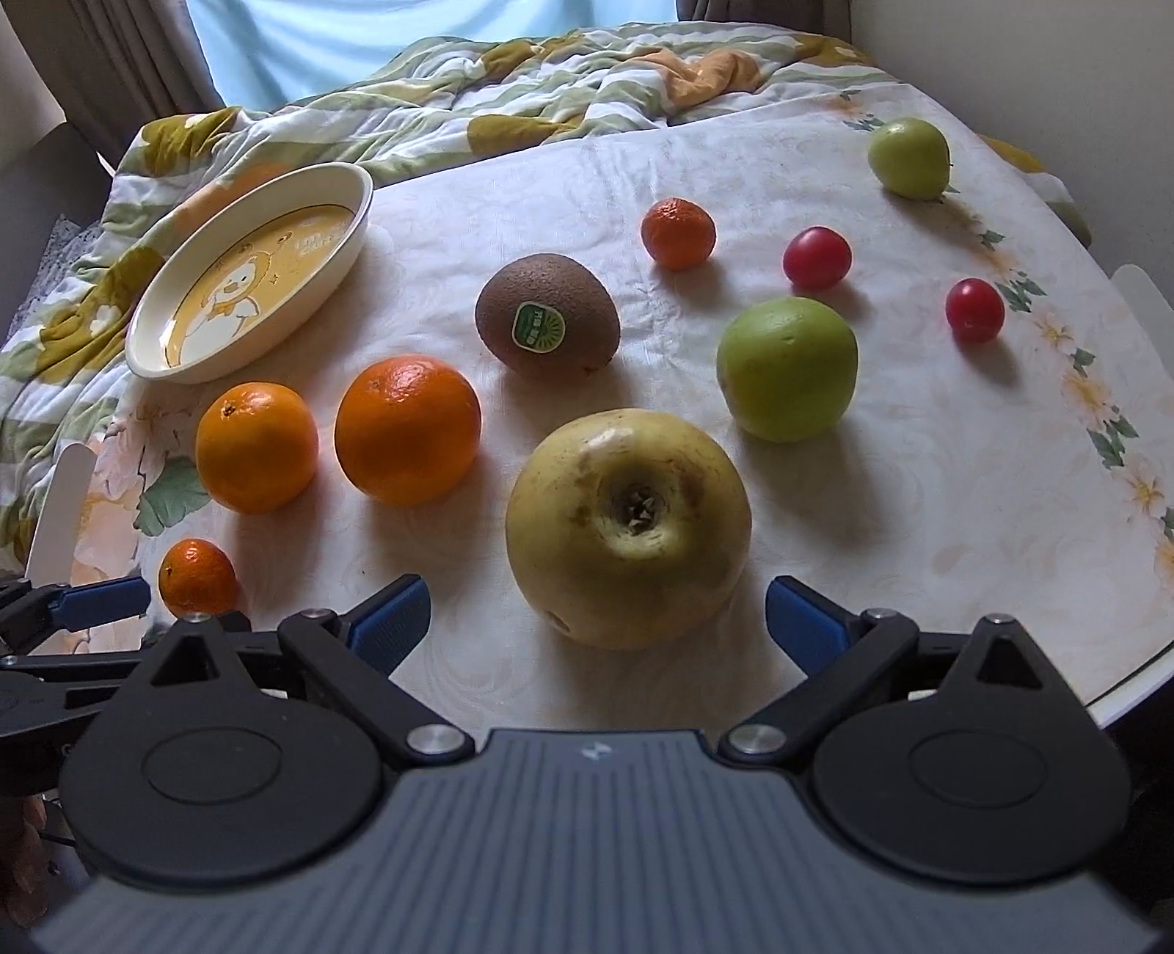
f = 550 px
The width across the sticker at (540, 329) works out to 2.0cm.
